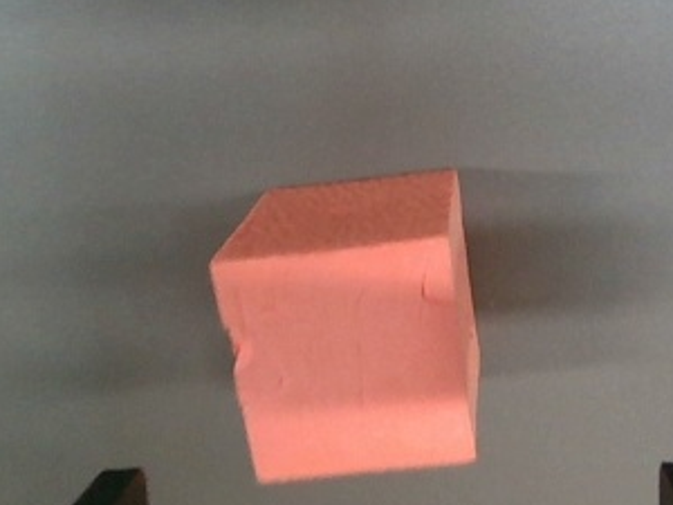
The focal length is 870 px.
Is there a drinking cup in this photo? No, there is no drinking cup in view.
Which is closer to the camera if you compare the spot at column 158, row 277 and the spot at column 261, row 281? the spot at column 261, row 281
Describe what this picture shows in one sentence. A salmon-orange block with a small notch in its left edge sits on a plain grey surface, with dark tips just visible at the bottom corners.
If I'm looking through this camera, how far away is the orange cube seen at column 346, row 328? 22.1 centimeters
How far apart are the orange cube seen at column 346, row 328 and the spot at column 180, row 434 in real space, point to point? 12.0 centimeters
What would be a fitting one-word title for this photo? Block
